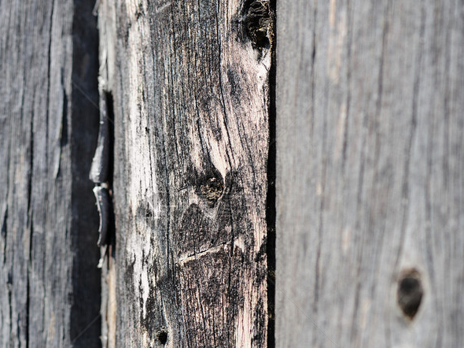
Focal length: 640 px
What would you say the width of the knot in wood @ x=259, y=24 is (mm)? About 12 millimetres
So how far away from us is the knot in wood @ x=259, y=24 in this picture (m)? About 0.277 metres
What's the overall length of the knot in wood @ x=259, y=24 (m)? About 0.020 metres
